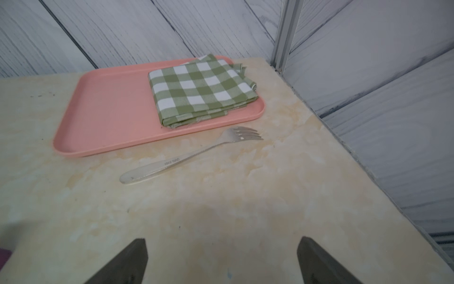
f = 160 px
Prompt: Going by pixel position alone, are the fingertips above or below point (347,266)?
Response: above

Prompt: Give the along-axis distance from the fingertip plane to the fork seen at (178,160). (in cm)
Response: 11

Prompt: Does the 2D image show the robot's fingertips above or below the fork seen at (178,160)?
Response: below

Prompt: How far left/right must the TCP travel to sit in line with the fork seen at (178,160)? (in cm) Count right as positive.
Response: -6

